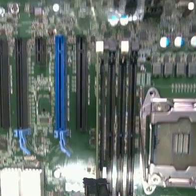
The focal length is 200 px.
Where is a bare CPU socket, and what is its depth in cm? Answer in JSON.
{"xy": [181, 142], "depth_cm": 18.8}
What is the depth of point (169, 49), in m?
0.184
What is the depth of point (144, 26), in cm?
18.5
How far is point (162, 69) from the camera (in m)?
0.185
